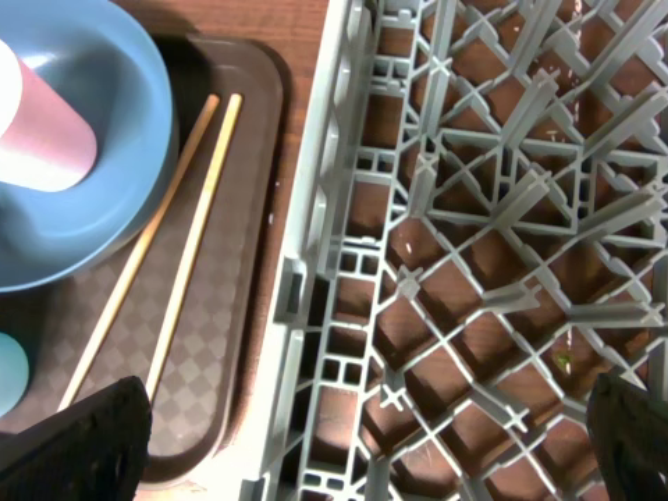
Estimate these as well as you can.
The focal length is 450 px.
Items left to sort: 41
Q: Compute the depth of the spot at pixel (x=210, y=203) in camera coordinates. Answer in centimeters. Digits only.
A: 31.7
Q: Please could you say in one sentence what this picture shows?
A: It shows an empty pale grey plastic rack next to a brown tray with a blue bowl and two thin wooden sticks on it.
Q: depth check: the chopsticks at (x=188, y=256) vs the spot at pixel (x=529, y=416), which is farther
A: chopsticks at (x=188, y=256)
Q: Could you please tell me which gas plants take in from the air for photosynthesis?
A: Plants take in carbon dioxide for photosynthesis.
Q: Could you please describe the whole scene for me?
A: A pale grey plastic rack with a lattice base and upright prongs stands on a reddish-brown wooden surface. To its left is a dark brown tray with a checkered pattern, holding two thin wooden sticks and a blue bowl with a pink, rounded object in it. Part of a teal object shows at the left edge, and dark gripper fingers show at the bottom corners.
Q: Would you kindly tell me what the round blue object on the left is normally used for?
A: It is normally used for holding or serving food.
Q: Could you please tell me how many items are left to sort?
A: There are 41 items left to sort.
